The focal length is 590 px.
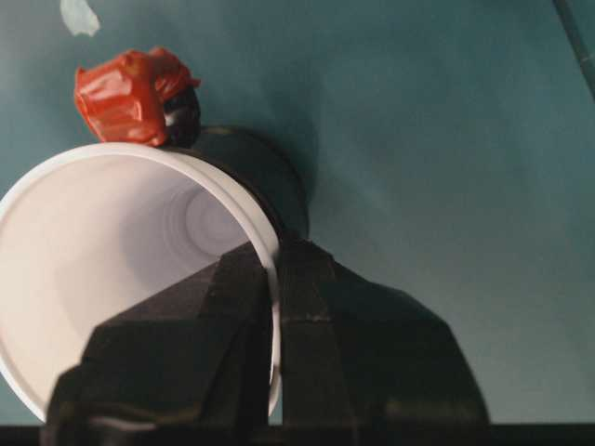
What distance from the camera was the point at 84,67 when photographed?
22.3 cm

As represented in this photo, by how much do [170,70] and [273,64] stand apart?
68mm

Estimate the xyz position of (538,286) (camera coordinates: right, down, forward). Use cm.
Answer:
(9.3, 1.5, 23.5)

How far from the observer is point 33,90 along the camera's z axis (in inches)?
8.99

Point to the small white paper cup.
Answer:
[112,269]

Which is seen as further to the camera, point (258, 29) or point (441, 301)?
point (441, 301)

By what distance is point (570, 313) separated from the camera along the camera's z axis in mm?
237

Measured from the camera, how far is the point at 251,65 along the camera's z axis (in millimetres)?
218

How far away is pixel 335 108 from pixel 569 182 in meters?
0.094

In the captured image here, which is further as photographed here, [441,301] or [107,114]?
[441,301]

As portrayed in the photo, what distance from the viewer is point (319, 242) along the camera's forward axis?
237 mm

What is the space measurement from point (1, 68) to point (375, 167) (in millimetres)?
152

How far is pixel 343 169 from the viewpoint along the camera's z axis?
22.7 cm

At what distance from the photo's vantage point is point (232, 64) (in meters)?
0.218

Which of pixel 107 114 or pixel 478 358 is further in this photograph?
pixel 478 358

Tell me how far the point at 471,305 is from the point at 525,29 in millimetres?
108

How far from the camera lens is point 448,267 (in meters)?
0.236

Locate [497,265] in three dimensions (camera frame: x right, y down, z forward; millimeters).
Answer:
(76, 6, 233)
